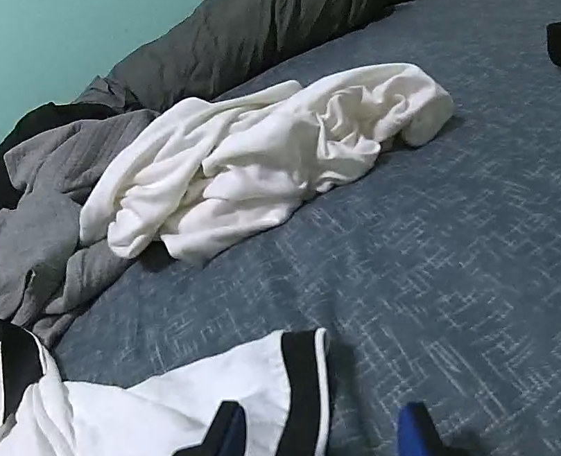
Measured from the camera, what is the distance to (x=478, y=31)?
456 mm

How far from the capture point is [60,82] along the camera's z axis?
2.960ft

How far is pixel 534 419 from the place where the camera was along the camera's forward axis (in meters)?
0.118

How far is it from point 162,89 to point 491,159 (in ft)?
1.915

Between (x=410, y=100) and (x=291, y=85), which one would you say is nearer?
(x=410, y=100)

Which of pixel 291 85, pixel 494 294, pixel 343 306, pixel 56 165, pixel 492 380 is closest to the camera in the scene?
pixel 492 380

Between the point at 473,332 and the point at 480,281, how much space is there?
29mm

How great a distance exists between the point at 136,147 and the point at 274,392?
0.260 metres

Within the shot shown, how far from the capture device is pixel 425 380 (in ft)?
0.508

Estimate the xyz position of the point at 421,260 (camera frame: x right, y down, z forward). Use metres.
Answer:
(0.072, 0.015, 0.210)

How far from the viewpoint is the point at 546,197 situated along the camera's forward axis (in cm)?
19.6

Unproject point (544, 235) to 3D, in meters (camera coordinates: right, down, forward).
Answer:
(0.126, -0.001, 0.178)

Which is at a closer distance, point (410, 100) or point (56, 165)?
point (410, 100)

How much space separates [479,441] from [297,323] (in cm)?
11.3

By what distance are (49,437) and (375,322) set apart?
0.214 metres

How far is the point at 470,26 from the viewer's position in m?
0.482

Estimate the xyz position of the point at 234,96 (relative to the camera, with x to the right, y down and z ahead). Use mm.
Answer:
(-78, -221, 690)

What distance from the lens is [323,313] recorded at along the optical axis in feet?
0.699

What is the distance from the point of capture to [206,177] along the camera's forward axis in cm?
32.1

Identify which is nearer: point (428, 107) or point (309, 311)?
point (309, 311)

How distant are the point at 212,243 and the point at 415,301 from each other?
159mm

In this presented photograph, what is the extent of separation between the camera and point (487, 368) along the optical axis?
145 mm

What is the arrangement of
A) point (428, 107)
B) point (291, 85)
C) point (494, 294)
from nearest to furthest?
point (494, 294), point (428, 107), point (291, 85)
